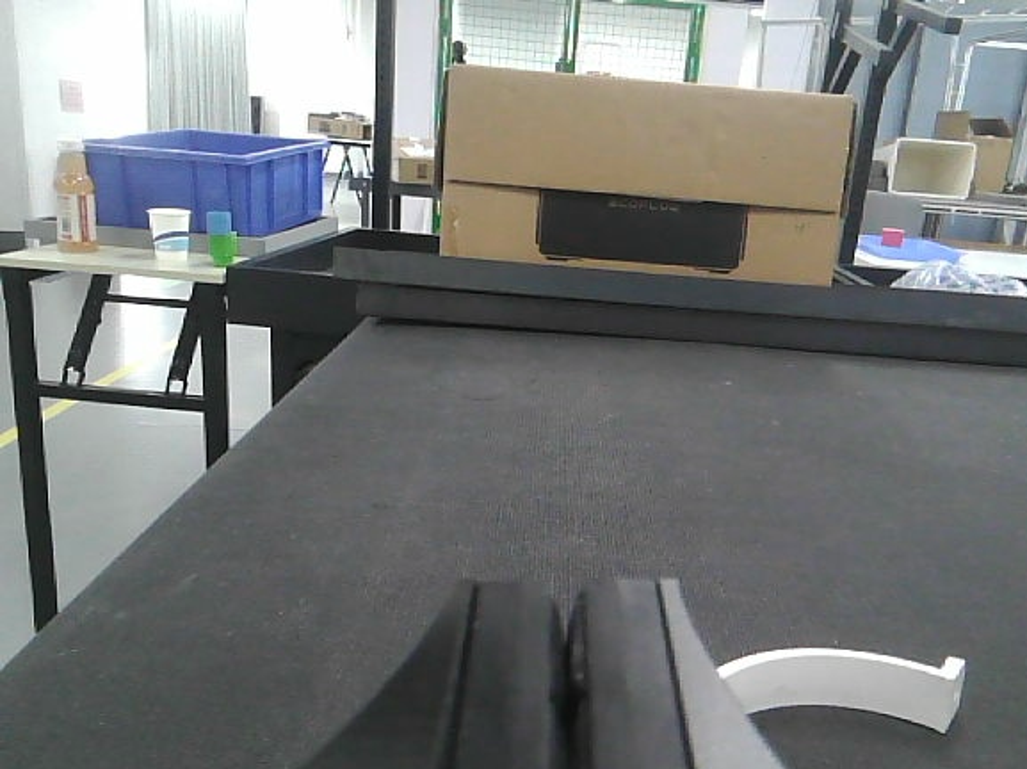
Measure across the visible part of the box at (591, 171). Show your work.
Actual size ≈ 48.4 cm
Endpoints: (441, 159), (842, 192)
Size in the image = sqrt((842 - 441)^2 + (192 - 159)^2) = 402 px
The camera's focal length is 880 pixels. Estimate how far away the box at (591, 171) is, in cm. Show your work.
Distance from the camera = focal length * actual size / size in the image = 880 * 48.4 / 402 = 106.0 cm
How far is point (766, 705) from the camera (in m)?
0.39
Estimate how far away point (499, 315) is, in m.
1.00
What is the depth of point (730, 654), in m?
0.42
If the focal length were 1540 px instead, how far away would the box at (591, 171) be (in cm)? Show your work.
Distance from the camera = focal length * actual size / size in the image = 1540 * 48.4 / 402 = 185.4 cm
